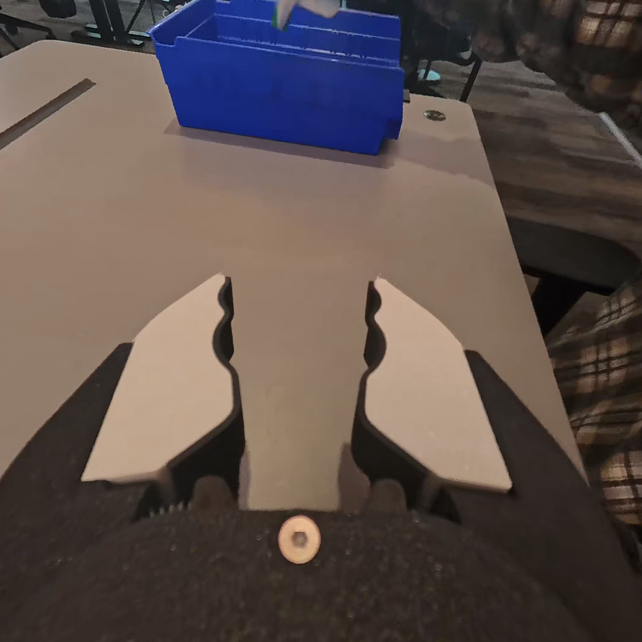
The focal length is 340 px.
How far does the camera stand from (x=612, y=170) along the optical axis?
2.034 m

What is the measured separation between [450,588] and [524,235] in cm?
48.3

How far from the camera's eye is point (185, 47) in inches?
13.51

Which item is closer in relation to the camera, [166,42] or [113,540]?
[113,540]

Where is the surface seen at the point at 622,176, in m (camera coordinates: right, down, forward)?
(1.721, -0.845, 2.016)

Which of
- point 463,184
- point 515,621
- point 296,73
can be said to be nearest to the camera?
point 515,621

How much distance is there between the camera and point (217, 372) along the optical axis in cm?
8.2

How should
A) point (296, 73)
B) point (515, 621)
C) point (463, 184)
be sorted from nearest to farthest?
point (515, 621) → point (296, 73) → point (463, 184)

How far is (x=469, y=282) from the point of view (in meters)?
0.323

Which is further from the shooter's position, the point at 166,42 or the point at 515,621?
the point at 166,42

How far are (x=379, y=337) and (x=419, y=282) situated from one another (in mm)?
231

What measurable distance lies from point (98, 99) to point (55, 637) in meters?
0.611

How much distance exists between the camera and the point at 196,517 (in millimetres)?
52

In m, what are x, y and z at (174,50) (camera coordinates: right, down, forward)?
(-0.161, -0.297, 0.348)

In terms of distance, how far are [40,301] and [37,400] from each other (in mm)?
87

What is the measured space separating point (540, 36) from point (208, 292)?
42.8 centimetres

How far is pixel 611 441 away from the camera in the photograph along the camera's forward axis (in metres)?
0.266

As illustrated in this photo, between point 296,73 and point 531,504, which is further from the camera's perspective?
point 296,73

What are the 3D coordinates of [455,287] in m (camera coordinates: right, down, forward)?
(0.121, -0.033, 0.316)

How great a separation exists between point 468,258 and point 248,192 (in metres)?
0.240

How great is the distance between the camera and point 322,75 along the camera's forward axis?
0.356 metres

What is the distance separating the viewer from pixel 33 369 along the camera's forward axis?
0.737 ft

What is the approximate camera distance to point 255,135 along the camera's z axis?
428mm
